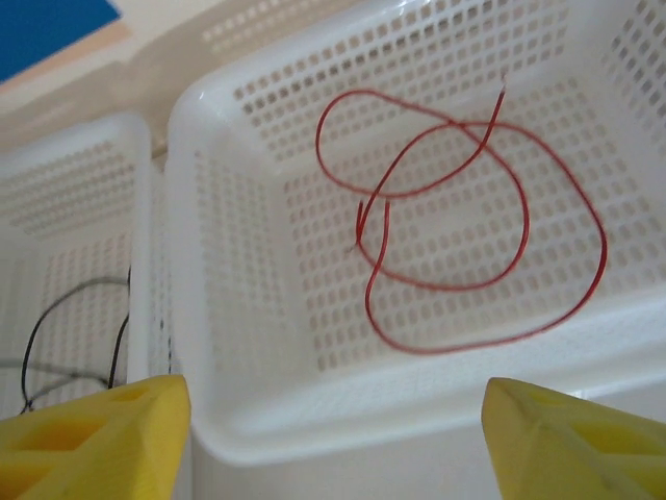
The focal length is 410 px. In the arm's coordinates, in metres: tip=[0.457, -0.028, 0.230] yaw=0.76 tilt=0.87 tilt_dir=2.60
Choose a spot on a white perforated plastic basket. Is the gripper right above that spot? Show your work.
White perforated plastic basket: pixel (289, 372)
Spot straight below the gripper: (405, 400)
Error right in the image ≈ -0.091 m
Error up in the image ≈ 0.019 m
Image right, in the arm's axes = (cos(yaw), sin(yaw)) = (cos(0.76), sin(0.76)) = (0.725, 0.689)
Image up, in the arm's axes = (-sin(yaw), cos(yaw)) = (-0.689, 0.725)
Move = error right × image right + error up × image up = -0.091 × (0.725, 0.689) + 0.019 × (-0.689, 0.725) = (-0.079, -0.049) m
New position = tip + move = (0.457, -0.028) + (-0.079, -0.049) = (0.378, -0.077) m
Distance to move = √((-0.079)² + (-0.049)²) = 0.093 m
Lined up (within 0.02 m)? 0.093 ≥ 0.02, so no
